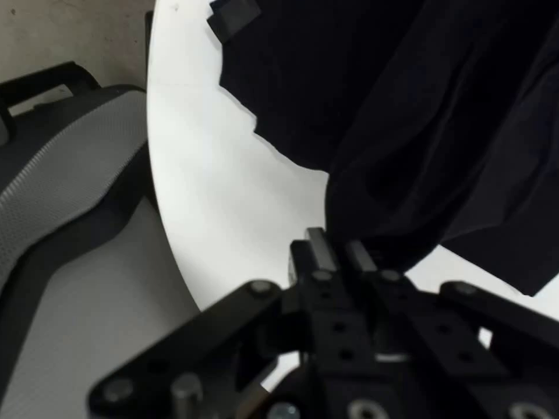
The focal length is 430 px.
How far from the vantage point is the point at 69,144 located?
454 millimetres

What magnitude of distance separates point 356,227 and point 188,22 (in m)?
0.26

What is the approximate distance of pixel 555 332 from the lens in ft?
0.36

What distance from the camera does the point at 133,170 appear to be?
46.7 cm

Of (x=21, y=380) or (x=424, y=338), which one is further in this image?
(x=21, y=380)

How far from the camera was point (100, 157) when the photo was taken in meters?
0.46

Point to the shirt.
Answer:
(424, 128)

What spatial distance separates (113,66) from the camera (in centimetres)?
123.6

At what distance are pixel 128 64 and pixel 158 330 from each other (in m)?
1.00

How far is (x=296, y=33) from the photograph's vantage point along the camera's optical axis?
33.5 centimetres

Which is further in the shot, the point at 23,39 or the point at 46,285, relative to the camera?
the point at 23,39

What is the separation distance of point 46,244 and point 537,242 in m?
0.43

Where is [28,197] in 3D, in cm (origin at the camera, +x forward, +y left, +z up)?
(34.0, 20.7, 1.0)

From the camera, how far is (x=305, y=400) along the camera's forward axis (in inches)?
3.43

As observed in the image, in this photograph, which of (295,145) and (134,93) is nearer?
(295,145)

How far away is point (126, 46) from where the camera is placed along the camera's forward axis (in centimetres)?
120.5

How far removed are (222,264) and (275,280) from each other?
60 mm

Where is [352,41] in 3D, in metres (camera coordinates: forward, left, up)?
(0.336, -0.056, 0.130)
